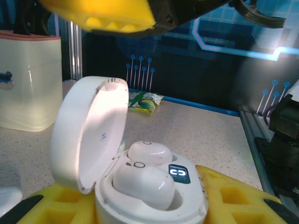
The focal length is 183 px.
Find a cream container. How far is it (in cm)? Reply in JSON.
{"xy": [28, 84], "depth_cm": 36.0}
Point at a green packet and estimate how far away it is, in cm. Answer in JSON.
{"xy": [145, 100], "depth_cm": 58.0}
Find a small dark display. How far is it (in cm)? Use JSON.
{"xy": [179, 173], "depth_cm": 7.0}
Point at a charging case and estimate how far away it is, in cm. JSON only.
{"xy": [154, 212], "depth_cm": 5.0}
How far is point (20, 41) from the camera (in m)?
0.324
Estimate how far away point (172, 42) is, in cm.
68.4
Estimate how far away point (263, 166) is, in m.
0.389
